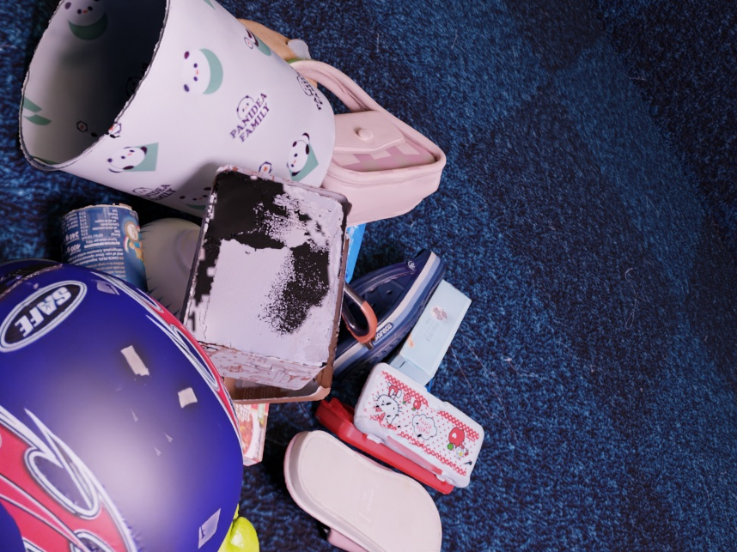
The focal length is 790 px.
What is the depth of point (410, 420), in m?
0.879
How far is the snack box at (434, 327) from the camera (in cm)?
100.3
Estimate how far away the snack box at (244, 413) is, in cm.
82.8
